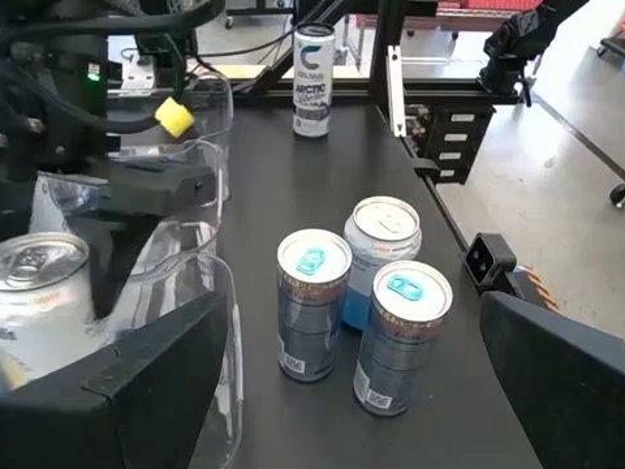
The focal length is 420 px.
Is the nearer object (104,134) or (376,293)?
(104,134)

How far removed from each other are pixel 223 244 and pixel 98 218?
25.3 centimetres

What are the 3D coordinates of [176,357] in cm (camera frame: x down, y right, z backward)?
(2.2, -2.5, -7.7)

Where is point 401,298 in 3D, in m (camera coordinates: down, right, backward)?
(0.041, 0.057, -0.268)

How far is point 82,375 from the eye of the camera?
6.4 centimetres

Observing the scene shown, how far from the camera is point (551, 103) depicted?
287.0 centimetres

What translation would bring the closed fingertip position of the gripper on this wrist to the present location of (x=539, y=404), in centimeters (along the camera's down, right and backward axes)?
(1.4, 3.2, 2.7)

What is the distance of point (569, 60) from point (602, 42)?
1.356 feet

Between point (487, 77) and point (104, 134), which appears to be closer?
point (104, 134)

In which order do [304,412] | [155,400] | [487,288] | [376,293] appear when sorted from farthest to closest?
[487,288] > [304,412] > [376,293] > [155,400]

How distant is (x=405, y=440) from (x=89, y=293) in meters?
0.257

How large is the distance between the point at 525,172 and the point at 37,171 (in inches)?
92.77

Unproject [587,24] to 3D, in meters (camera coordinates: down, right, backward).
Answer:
(-1.908, 2.498, -3.736)

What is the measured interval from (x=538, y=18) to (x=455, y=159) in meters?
0.283

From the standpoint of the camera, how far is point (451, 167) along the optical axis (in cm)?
88.5

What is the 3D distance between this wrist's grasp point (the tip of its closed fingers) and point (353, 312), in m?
0.284

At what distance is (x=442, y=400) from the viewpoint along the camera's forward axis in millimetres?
358

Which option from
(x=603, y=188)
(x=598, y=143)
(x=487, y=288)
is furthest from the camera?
(x=598, y=143)

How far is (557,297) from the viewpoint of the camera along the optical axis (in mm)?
1541

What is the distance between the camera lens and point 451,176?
2.966 feet

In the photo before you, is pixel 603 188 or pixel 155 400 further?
pixel 603 188

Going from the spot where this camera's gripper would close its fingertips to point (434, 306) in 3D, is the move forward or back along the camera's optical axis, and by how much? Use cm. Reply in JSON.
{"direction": "forward", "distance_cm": 15.5}

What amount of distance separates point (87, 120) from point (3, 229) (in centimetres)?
11.3

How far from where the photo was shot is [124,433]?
61 millimetres

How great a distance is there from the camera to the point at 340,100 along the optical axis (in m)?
0.771

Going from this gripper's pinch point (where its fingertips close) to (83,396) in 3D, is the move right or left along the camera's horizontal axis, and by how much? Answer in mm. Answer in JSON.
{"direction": "left", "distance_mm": 44}

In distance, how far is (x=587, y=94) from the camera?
304.4 cm
